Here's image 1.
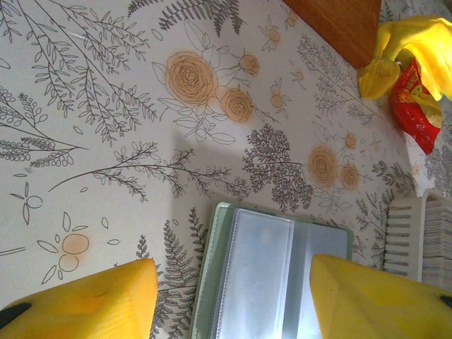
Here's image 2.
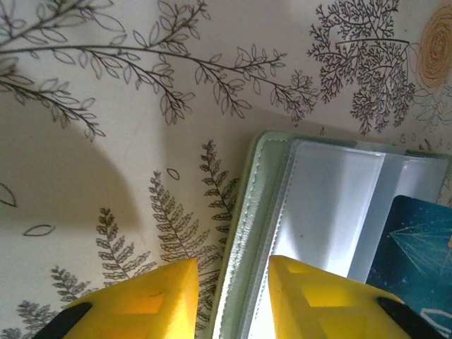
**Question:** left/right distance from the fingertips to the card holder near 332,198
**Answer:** Right by 4.3 cm.

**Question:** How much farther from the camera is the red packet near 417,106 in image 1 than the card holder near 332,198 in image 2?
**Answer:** 18.9 cm.

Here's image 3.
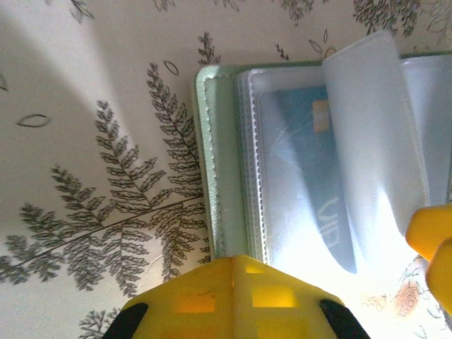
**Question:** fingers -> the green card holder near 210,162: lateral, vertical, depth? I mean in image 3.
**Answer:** Left by 0.8 cm; up by 3.5 cm; forward by 1.3 cm.

